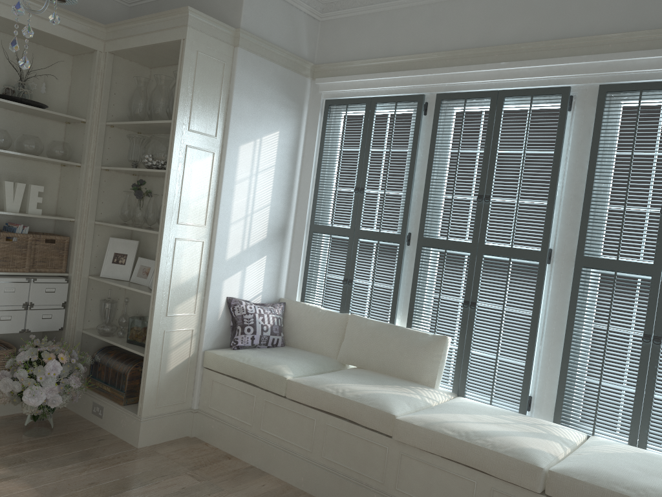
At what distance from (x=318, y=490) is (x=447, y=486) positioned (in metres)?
0.84

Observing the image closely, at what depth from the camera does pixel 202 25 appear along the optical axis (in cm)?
370

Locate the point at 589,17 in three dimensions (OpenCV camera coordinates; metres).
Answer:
(1.48, -1.33, 3.29)

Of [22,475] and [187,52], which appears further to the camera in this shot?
[187,52]

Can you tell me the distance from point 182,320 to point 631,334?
2714 millimetres

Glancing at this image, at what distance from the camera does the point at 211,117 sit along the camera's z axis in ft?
12.6

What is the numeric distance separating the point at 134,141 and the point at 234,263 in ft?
3.79

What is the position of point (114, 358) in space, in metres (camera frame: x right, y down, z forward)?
(-1.52, 0.77, 4.03)

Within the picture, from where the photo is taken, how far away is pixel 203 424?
3952 millimetres

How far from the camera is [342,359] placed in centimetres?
400

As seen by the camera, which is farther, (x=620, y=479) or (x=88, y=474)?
(x=88, y=474)

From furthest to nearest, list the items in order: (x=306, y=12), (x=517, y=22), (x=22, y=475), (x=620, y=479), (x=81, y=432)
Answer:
(x=306, y=12)
(x=81, y=432)
(x=517, y=22)
(x=22, y=475)
(x=620, y=479)

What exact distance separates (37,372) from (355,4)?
131 inches

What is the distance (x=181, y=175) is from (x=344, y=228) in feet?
4.05

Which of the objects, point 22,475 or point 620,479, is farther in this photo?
point 22,475

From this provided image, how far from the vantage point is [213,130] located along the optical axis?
3867 millimetres

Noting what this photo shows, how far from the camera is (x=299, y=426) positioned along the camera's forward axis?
135 inches

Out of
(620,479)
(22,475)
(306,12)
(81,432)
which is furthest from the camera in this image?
(306,12)

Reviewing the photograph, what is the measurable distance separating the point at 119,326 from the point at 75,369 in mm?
638

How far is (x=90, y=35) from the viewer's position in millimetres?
4102

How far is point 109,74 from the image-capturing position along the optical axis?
420 centimetres

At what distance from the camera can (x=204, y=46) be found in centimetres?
373

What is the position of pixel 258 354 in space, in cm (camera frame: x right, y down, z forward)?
(-49, 72, 392)
